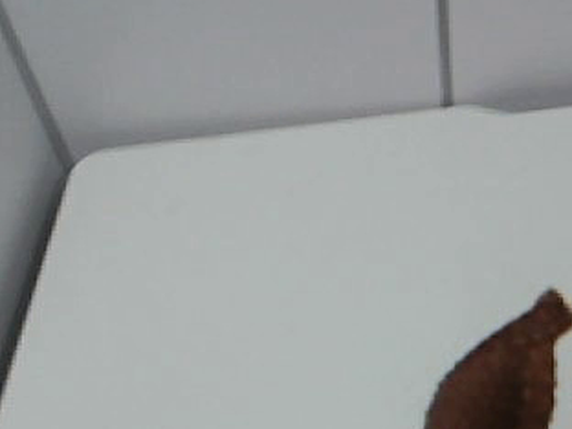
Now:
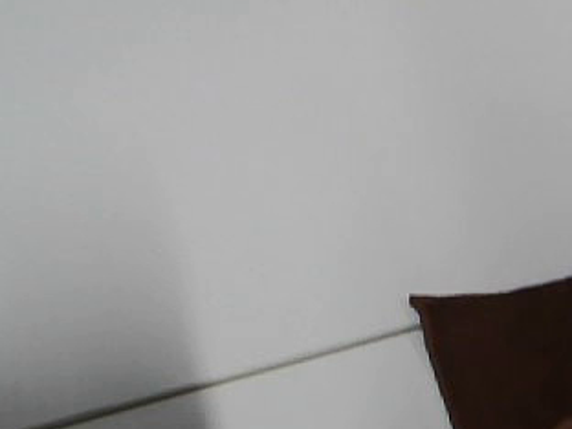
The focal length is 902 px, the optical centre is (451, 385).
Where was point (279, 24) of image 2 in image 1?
out of view
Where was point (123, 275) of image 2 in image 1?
out of view
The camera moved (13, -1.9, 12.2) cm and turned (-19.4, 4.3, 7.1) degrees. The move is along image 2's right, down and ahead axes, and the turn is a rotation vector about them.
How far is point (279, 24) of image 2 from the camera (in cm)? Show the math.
In image 1: out of view, so can't triangulate
Depth ≈ 53.6 cm
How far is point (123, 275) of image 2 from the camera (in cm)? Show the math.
In image 1: out of view, so can't triangulate
Depth ≈ 48.1 cm
